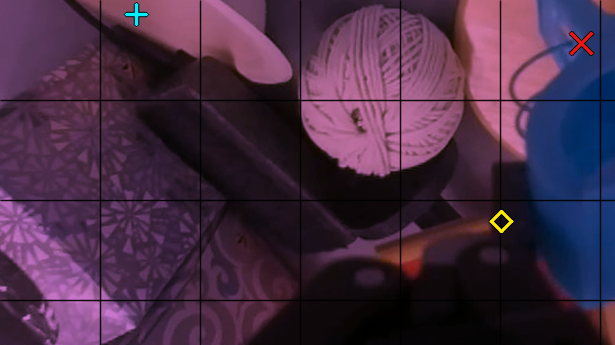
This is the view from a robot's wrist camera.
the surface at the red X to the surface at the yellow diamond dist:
2.3 in
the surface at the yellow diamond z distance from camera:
5.4 in
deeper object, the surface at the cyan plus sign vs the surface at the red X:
The surface at the cyan plus sign
